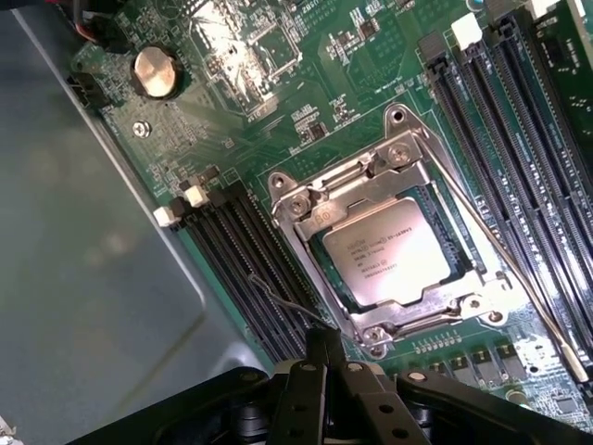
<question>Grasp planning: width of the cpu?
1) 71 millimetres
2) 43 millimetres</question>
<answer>2) 43 millimetres</answer>
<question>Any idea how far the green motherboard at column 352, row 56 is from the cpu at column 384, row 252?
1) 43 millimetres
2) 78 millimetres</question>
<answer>2) 78 millimetres</answer>
